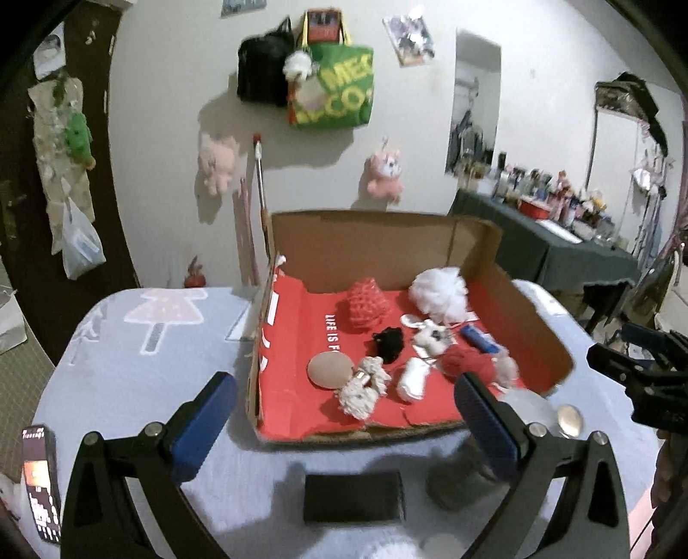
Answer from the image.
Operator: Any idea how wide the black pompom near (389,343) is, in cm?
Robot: 3.4 cm
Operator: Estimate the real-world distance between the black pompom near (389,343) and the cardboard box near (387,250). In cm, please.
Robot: 16.0 cm
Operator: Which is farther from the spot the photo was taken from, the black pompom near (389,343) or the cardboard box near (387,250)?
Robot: the cardboard box
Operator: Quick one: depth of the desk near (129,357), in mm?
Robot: 275 mm
